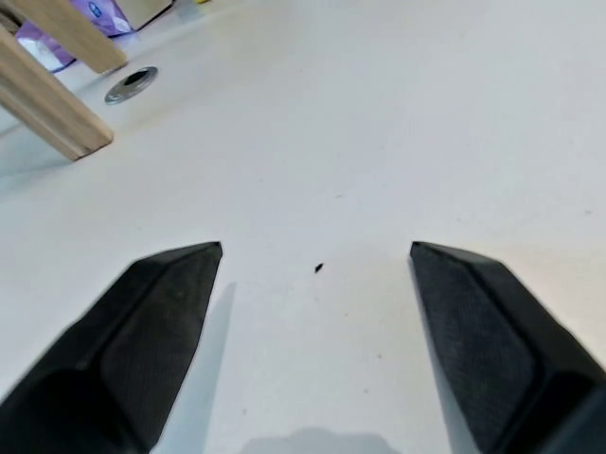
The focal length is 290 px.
Which is nearer to the camera, would you say: the surface at 478,212 or the surface at 112,150? Answer: surface at 478,212
What's the range from the camera to the surface at 281,365? Report lengths in m. Just the number. Answer: 0.091
Checking: how far is the surface at 96,35 from my camera right now? Report lengths in m. Just the number. Answer: 0.317
Taking the surface at 474,287 as the closer one, how much farther is the surface at 221,346? Report lengths in m. Just the number. Answer: 0.037
Distance of the surface at 428,182 from the lens? Report lengths in m. Just the number. Answer: 0.116
